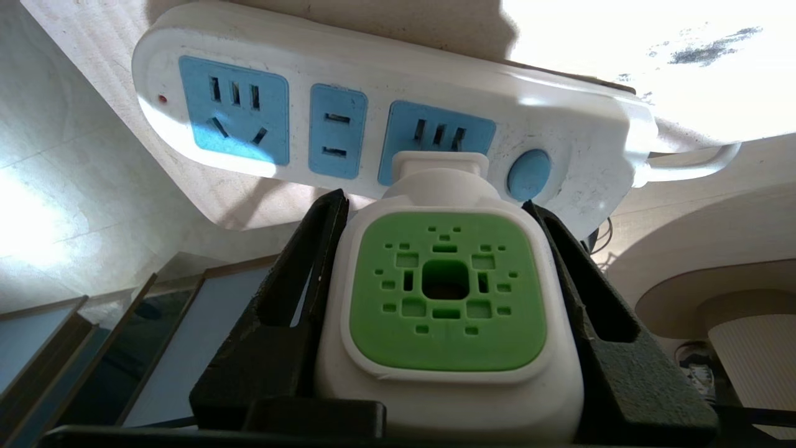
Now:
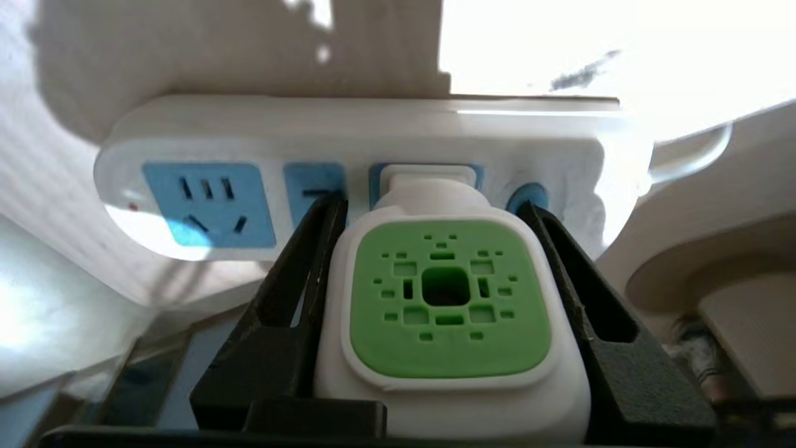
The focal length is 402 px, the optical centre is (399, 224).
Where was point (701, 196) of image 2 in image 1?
[731, 224]
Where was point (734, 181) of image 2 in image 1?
[768, 214]
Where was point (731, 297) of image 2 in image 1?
[742, 330]
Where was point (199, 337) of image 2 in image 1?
[212, 282]
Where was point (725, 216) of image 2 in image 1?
[751, 248]
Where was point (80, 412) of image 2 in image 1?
[91, 336]
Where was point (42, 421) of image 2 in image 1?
[55, 338]
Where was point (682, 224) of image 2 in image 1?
[706, 250]
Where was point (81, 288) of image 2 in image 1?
[108, 217]
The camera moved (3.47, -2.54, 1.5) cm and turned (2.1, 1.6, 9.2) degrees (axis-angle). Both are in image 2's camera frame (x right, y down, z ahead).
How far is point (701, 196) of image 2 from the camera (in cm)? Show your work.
In image 1: (731, 224)
Lens distortion: small
Without the rotation = (731, 224) rotated by (-2.1, -1.6, -9.2) degrees = (709, 188)
Parallax in x = 709 - 701 = 8 px, too small to triangulate
Depth by eye ≈ 111.1 cm
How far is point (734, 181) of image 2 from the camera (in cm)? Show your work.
In image 1: (768, 214)
Lens distortion: small
Without the rotation = (768, 214) rotated by (-2.1, -1.6, -9.2) degrees = (742, 172)
Parallax in y = 172 - 181 = -9 px, too small to triangulate
Depth by eye ≈ 107.2 cm
